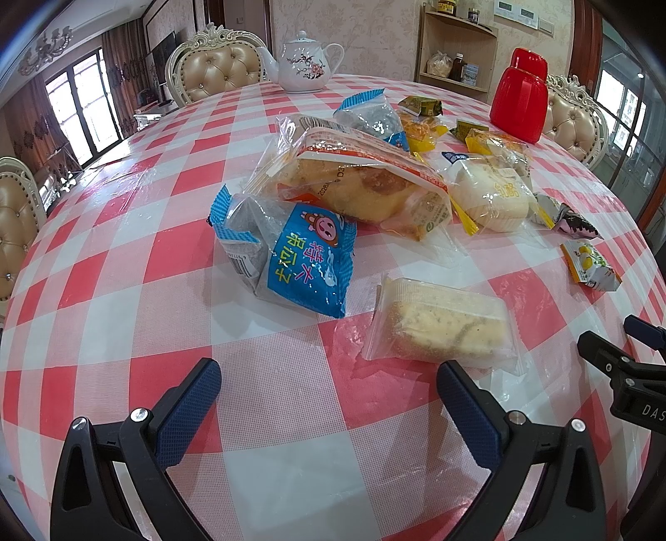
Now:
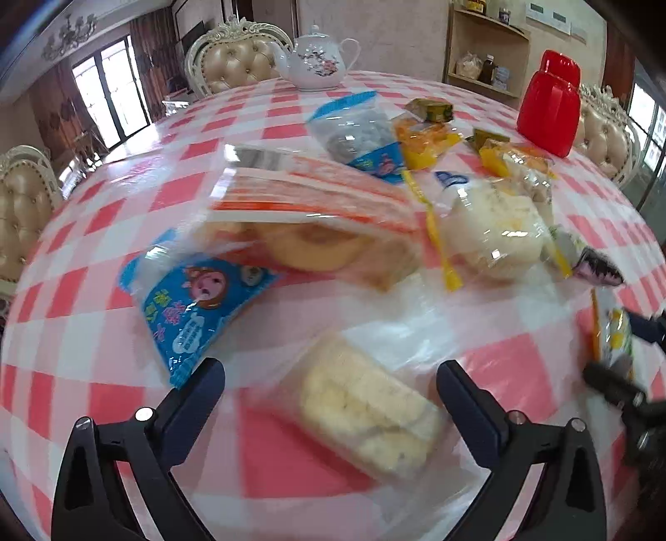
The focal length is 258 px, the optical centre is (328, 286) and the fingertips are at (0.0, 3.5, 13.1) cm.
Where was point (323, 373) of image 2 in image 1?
[408, 300]
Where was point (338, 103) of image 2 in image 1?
[356, 98]
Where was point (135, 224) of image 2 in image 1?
[157, 207]
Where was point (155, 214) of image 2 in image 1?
[179, 197]
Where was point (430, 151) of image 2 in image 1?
[428, 138]
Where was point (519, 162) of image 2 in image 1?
[499, 146]
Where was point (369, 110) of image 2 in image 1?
[380, 104]
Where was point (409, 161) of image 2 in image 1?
[413, 147]
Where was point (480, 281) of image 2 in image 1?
[487, 232]
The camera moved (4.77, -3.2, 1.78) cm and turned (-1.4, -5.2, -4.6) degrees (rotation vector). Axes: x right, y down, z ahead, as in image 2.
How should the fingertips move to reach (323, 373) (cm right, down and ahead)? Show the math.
Same point in image 1: (408, 300)
Lens distortion: small
With the camera's turn undone = (408, 300) rotated by (1.4, 5.2, 4.6) degrees = (433, 302)
Disparity in x = 433 - 323 = 110 px
Pixels from centre = 433 - 328 = 105 px
Depth = (focal length * move right - pixels from centre * move ahead) / disparity = (258 * 4.77 - 105 * 1.78) / 110 = (1230.66 - 186.9) / 110 = 1043.76 / 110 = 9.5 cm
Right of the camera = (x - centre x) * depth / focal length = (323 - 328) * 9.5 / 258 = -0.2 cm
Down from the camera = (y - centre y) * depth / focal length = (373 - 286) * 9.5 / 258 = 3.2 cm
Offset = (right, down, depth) - fingertips = (-0.2, 3.2, 9.5) - (0.0, 3.5, 13.1) = (-0.2, -0.3, -3.6) cm
Is that point where the fingertips would close? maybe
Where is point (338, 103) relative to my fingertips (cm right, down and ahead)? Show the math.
Same point in image 1: (356, 98)
Lens distortion: too large to triangulate
Estimated depth ≈ 16.0 cm
Right of the camera ≈ 0.7 cm
Down from the camera ≈ -14.0 cm
Offset = (right, down, depth) - fingertips = (0.7, -14.0, 16.0) - (0.0, 3.5, 13.1) = (0.7, -17.5, 2.9) cm
Is that point where the fingertips would close? no
